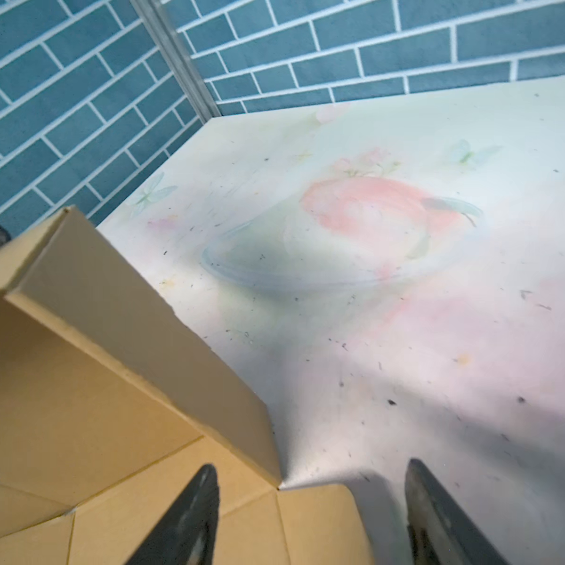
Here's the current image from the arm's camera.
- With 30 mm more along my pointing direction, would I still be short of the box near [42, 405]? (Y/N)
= Y
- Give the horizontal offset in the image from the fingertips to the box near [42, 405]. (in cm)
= left 12
